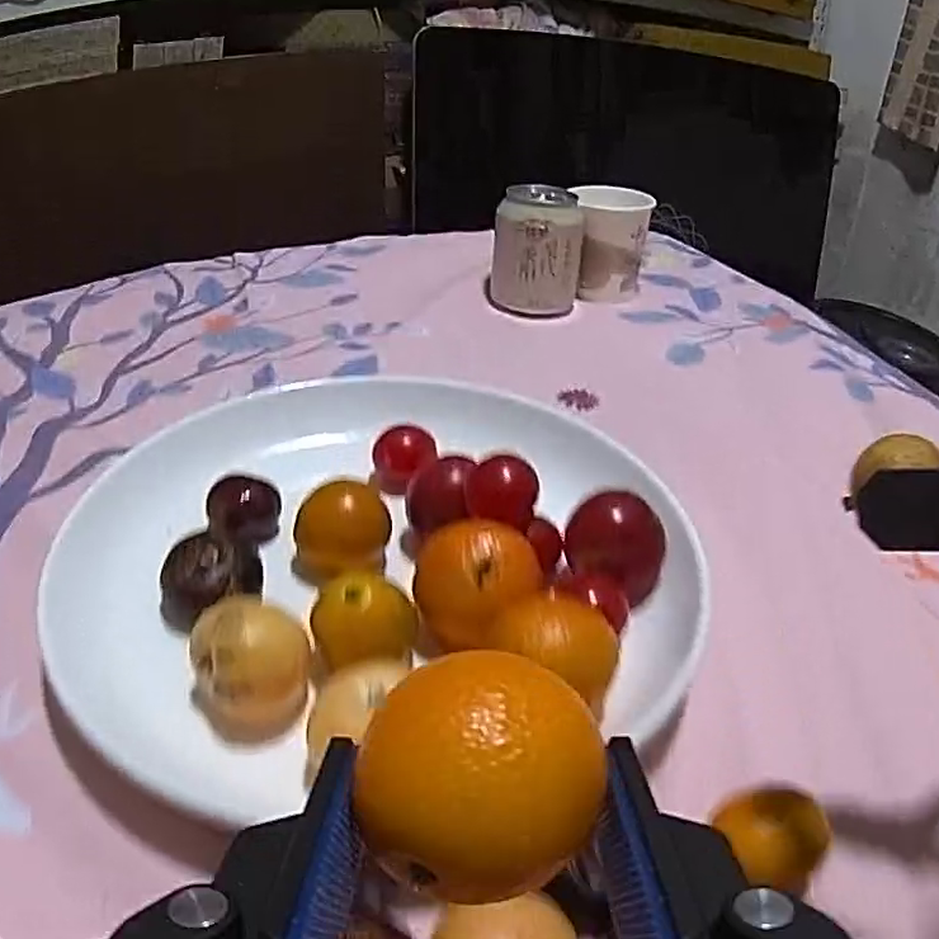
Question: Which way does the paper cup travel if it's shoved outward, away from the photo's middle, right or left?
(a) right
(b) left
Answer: a

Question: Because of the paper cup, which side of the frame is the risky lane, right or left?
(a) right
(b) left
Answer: a

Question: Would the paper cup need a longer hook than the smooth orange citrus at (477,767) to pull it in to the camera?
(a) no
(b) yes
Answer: b

